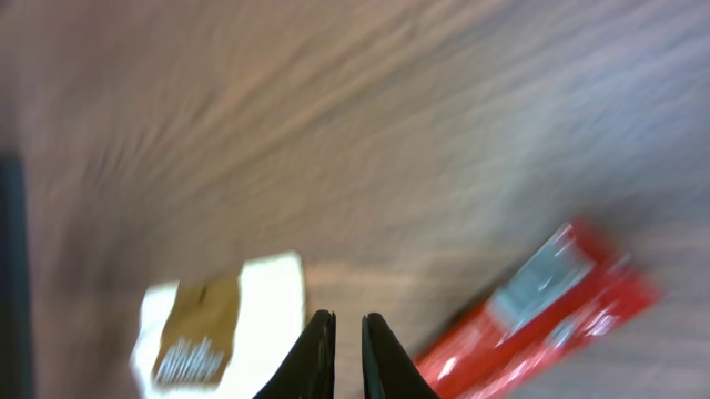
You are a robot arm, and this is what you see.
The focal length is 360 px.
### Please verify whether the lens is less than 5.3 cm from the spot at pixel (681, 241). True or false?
False

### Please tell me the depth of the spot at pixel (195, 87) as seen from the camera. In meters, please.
0.242 m

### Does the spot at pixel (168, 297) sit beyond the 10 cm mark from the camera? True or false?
True

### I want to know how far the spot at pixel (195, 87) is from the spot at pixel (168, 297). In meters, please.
0.146 m

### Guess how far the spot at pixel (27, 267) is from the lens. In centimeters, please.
38.3 cm

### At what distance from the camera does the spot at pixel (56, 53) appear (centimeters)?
36.8 cm

